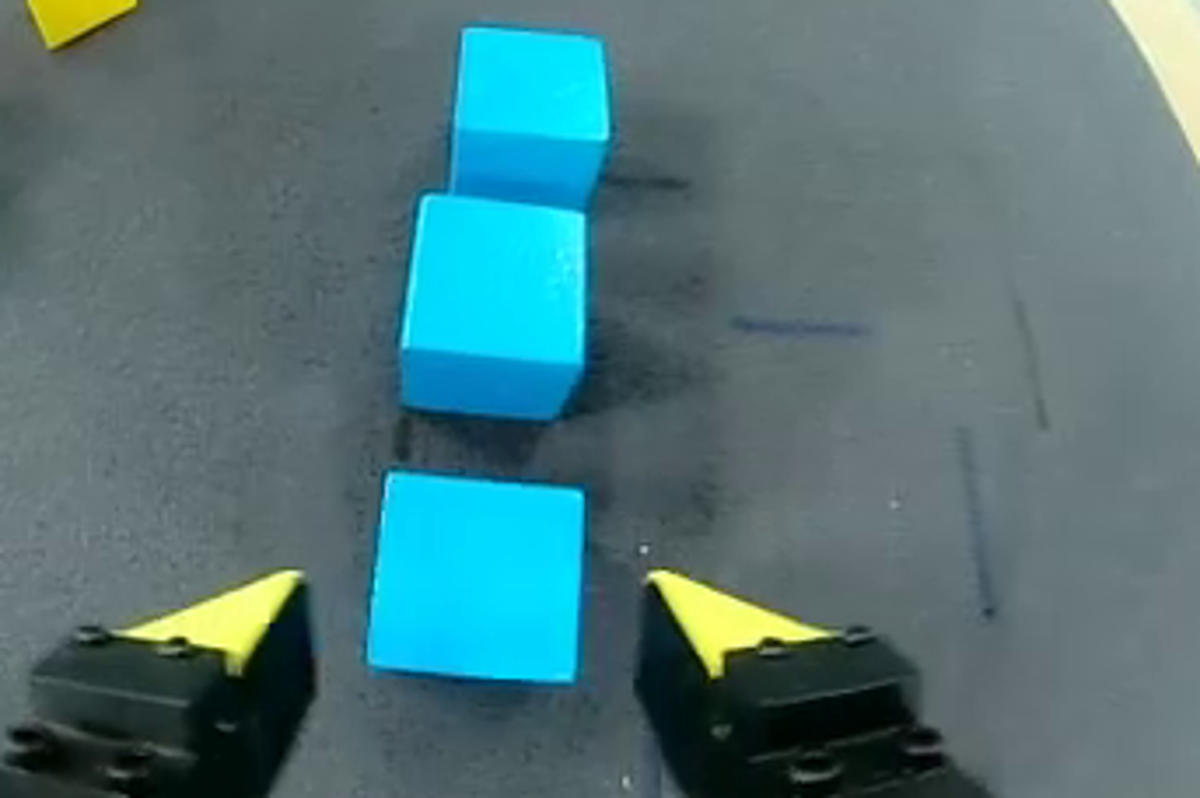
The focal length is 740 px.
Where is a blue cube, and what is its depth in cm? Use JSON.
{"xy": [474, 589], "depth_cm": 10.1}
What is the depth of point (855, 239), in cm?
17.3
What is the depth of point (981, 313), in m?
0.167
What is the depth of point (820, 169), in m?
0.181
